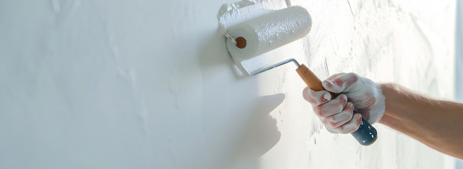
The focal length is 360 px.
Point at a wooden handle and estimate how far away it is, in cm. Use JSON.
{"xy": [319, 87], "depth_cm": 46.0}
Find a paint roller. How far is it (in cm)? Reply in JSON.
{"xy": [274, 39], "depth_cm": 42.6}
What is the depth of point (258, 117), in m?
0.487
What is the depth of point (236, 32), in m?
0.423
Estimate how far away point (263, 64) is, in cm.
48.4
